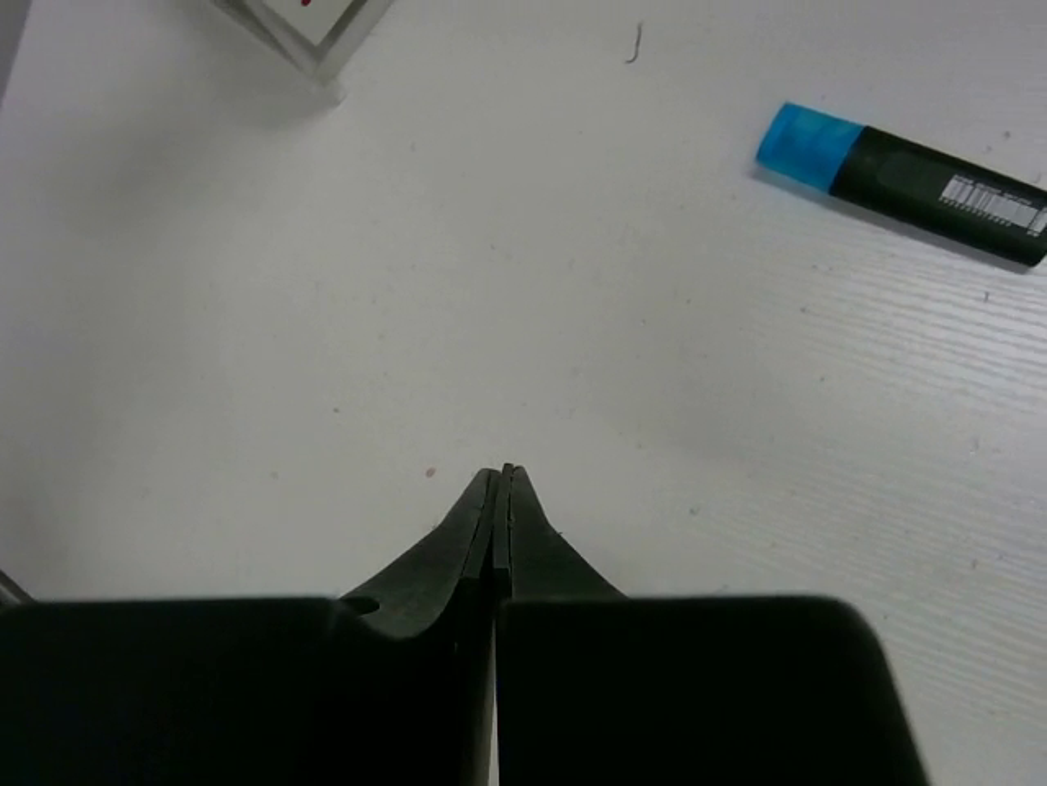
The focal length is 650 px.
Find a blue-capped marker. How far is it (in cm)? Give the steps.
Pixel: (862, 164)
Edges: (896, 219), (922, 146)
Apparent size = sqrt((922 - 896)^2 + (219 - 146)^2) = 77 px
Actual size: about 2.6 cm
Depth = focal length * actual size / apparent size = 650 * 2.6 / 77 = 21.9 cm
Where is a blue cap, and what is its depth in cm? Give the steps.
Pixel: (805, 146)
Edges: (769, 128), (845, 159)
Apparent size = sqrt((845 - 769)^2 + (159 - 128)^2) = 82 px
Actual size: about 3.1 cm
Depth = focal length * actual size / apparent size = 650 * 3.1 / 82 = 24.6 cm
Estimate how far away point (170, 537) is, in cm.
39.8
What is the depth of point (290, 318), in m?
0.372
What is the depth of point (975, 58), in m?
0.236
